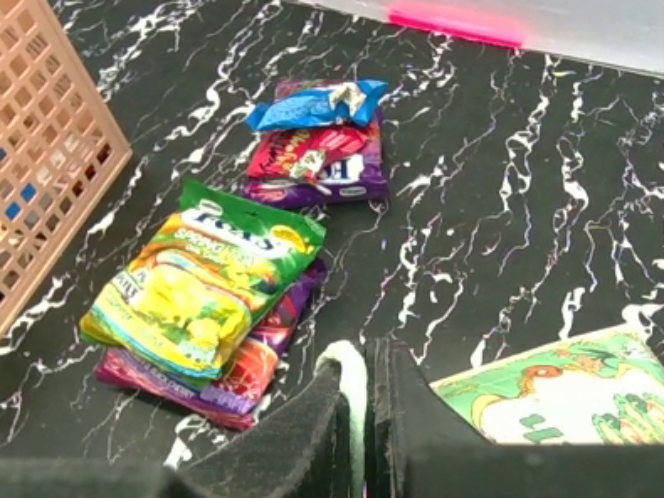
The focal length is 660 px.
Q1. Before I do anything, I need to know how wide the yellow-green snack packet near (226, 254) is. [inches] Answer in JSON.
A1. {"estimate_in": 5.9}

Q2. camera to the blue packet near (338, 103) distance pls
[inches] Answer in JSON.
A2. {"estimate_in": 22.5}

